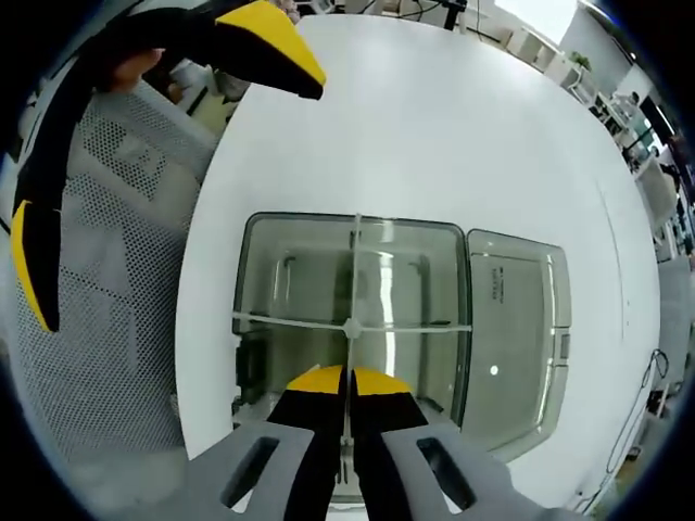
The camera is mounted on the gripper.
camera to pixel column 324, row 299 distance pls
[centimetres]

14.5 centimetres

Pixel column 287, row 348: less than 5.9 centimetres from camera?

nope

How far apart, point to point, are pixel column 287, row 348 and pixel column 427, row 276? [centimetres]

10.3 centimetres

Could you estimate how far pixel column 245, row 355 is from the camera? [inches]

4.0 inches

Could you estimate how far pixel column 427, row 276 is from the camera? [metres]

0.148 metres

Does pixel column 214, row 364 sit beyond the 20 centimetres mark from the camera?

nope

